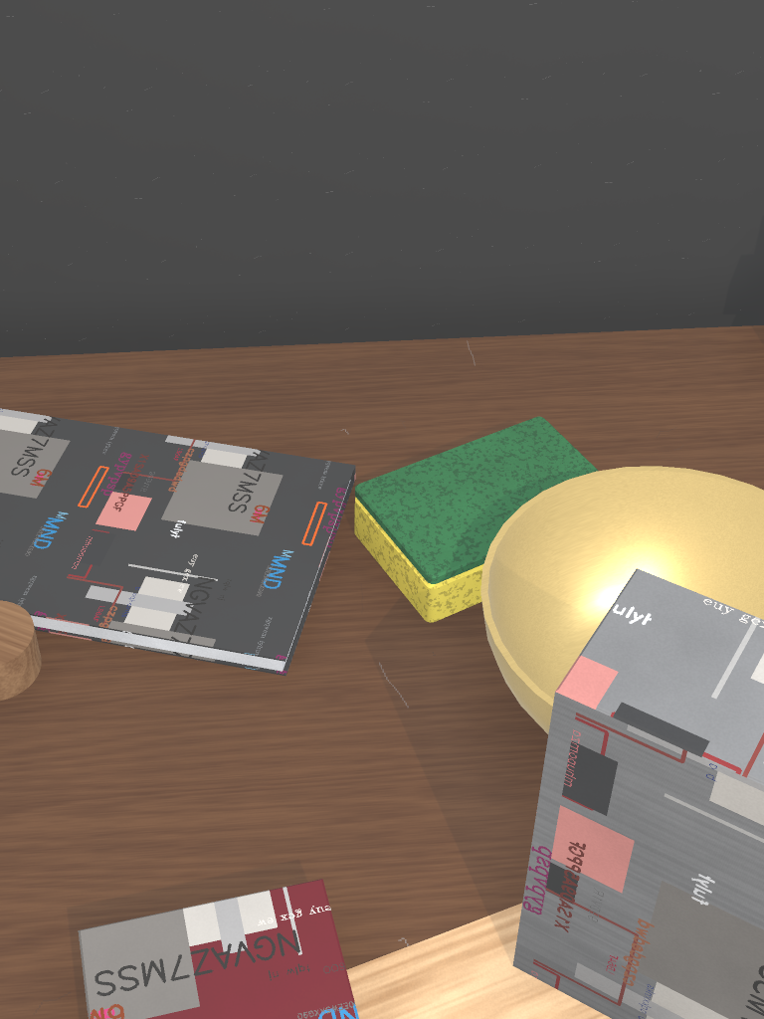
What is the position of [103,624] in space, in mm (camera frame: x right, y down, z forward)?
(-125, 52, 647)

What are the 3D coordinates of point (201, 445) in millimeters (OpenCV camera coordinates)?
(-92, -33, 738)

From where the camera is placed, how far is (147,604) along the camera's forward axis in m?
0.657

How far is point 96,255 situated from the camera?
0.796 metres

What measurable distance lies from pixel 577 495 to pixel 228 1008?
27.3 cm

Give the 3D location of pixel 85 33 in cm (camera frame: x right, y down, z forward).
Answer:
(-14.6, -23.4, 71.0)

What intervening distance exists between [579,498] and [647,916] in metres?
0.223

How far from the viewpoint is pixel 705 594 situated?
66.1 cm

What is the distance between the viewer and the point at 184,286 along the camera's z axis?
81.6 centimetres

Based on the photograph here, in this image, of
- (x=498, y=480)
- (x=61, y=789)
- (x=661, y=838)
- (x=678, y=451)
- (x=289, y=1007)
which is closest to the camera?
(x=661, y=838)

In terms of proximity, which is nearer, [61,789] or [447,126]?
[61,789]

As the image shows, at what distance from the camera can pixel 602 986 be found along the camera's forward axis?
1.685 feet

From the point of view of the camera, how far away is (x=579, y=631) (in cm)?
65.4

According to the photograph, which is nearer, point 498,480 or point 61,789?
point 61,789

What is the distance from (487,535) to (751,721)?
0.830ft

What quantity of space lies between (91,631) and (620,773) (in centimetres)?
29.8

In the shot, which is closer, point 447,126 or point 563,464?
point 563,464

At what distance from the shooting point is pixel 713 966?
471 millimetres

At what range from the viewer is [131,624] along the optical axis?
648 millimetres

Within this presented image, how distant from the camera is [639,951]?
1.602ft

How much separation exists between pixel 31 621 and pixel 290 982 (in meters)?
0.213

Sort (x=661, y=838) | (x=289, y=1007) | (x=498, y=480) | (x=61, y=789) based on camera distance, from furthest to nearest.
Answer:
(x=498, y=480)
(x=61, y=789)
(x=289, y=1007)
(x=661, y=838)

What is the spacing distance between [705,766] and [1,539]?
1.280 feet
